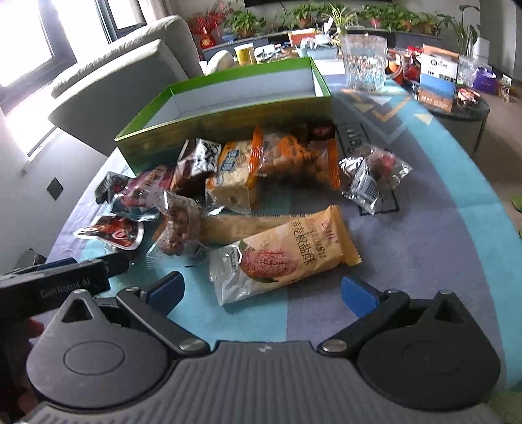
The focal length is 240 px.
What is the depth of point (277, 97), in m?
0.402
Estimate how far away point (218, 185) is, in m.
0.209
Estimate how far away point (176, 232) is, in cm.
18.2
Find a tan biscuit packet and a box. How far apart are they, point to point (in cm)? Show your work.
Tan biscuit packet: at (270, 259), depth ≈ 17.2 cm
Box: at (251, 89), depth ≈ 40.6 cm
Difference across the image ≈ 26.9 cm
Depth difference = 40.6 − 17.2 = 23.4 cm
Straight-line distance = √(difference across the image² + depth difference²) = √(26.9² + 23.4²) = 35.7 cm
